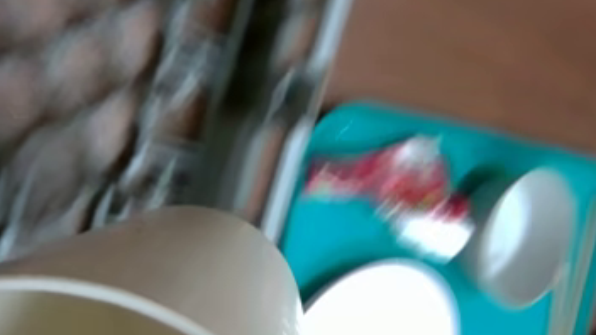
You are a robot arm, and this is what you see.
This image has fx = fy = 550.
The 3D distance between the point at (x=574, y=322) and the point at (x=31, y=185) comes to 22 inches.
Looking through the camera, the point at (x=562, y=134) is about 21 inches away.
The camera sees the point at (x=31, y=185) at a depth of 11 inches.
